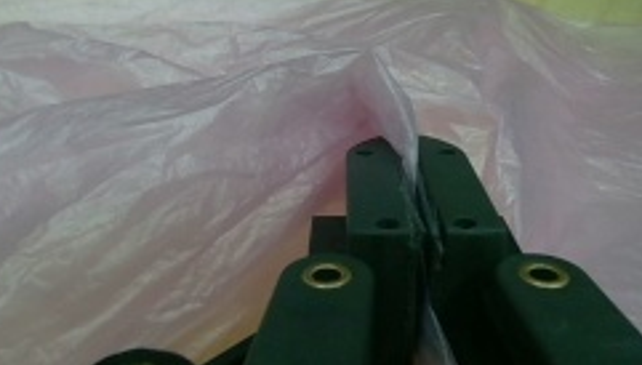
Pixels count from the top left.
the point at [430, 251] distance to camera: 3.4 inches
the point at [275, 329] distance from lens: 2.6 inches
the point at [438, 310] depth: 3.3 inches
the point at [502, 246] depth value: 3.2 inches
est. distance the point at [472, 299] to the point at [438, 310]: 0.2 inches
camera depth of the point at [472, 299]: 3.3 inches
deeper object, the point at [78, 337] vs the point at [576, 35]: The point at [576, 35]
the point at [430, 251] to the point at [502, 246] dist: 0.4 inches
